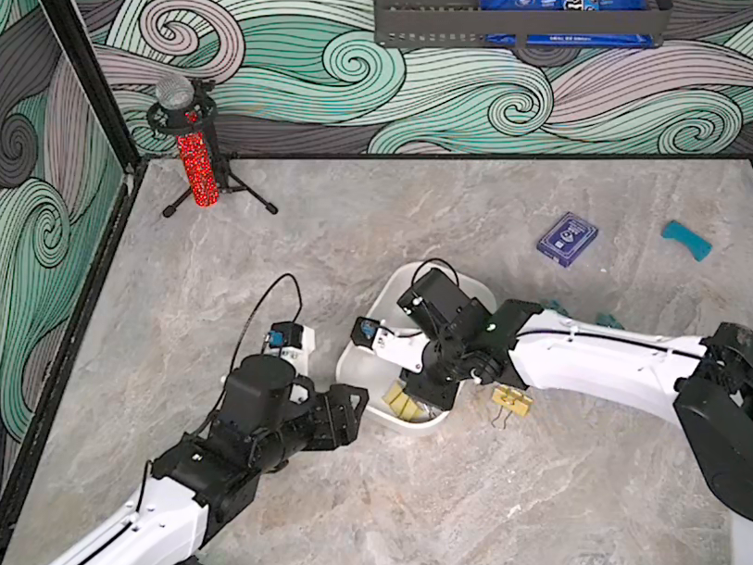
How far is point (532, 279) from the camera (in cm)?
106.8
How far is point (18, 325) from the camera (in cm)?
94.8
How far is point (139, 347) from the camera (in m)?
0.99
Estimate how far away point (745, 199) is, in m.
1.19
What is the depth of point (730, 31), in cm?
108.7
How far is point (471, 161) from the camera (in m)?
1.25
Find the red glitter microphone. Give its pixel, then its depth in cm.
(201, 178), 104.7 cm
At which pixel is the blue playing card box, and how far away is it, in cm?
(564, 241), 109.0 cm
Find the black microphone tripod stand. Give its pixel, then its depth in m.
(197, 119), 0.955 m
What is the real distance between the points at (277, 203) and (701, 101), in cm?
76.6
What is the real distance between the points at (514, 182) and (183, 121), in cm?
56.6
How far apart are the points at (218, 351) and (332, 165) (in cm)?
40.6
